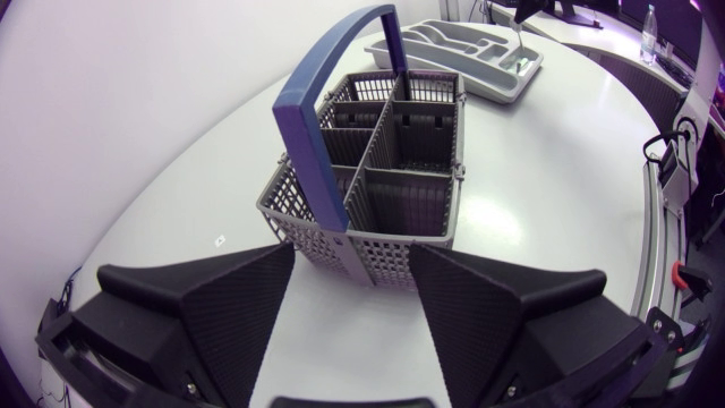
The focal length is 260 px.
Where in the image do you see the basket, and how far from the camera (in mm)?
[374,170], 209 mm

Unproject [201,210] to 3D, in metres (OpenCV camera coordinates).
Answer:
(-0.265, 0.044, 0.396)

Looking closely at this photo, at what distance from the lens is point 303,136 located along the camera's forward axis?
119mm

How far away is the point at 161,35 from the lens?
0.399 metres

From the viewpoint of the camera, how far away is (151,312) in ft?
0.125

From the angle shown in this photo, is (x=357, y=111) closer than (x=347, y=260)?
No

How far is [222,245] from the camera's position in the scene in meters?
0.333

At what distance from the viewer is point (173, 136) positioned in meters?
0.543

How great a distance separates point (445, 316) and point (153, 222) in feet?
1.840

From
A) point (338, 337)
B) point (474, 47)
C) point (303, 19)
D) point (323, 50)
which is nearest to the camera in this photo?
point (323, 50)

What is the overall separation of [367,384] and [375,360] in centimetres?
2.6

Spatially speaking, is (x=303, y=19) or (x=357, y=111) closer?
(x=357, y=111)

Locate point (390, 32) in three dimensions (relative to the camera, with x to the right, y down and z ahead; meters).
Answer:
(0.043, -0.172, 0.251)

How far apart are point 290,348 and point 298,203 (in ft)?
0.502

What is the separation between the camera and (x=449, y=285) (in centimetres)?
6.9

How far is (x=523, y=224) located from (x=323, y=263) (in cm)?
23.0

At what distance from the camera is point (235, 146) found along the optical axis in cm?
49.7

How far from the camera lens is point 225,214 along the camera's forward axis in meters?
0.373
